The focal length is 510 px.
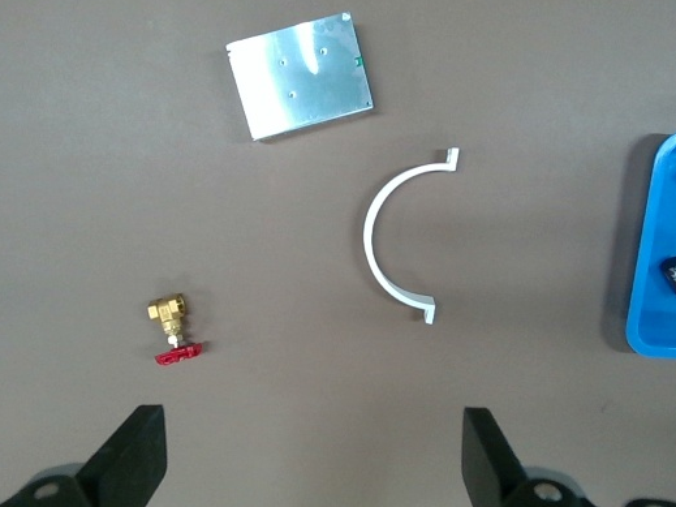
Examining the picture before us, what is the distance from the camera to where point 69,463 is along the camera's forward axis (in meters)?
0.622

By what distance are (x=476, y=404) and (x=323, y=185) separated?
1.079ft

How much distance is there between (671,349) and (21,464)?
794 millimetres

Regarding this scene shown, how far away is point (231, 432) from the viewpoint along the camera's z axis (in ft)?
2.041

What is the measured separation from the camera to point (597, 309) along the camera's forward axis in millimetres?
609

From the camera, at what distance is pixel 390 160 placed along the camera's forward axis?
1.865 feet

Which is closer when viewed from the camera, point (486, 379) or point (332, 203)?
point (332, 203)

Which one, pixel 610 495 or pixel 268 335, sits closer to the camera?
pixel 268 335

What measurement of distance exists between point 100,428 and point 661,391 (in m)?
0.698

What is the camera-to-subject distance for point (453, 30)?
54.5cm

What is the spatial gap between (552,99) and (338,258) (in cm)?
30.3

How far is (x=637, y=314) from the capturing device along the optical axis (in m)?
0.578

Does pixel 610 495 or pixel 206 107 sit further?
pixel 610 495

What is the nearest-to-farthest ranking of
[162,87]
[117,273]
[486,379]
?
[162,87], [117,273], [486,379]

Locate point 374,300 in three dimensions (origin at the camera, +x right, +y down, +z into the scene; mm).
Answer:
(43, 55, 597)

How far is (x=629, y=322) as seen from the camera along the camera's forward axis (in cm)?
58.2

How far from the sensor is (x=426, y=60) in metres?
0.550

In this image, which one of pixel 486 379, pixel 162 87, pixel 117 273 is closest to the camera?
pixel 162 87

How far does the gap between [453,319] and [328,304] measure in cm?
15.1

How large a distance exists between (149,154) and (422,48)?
32.3 cm

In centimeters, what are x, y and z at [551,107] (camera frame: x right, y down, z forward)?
(24.2, -16.6, 56.3)

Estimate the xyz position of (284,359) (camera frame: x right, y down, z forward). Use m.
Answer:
(-0.064, 0.126, 0.607)

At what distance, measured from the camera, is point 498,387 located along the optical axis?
62.3cm
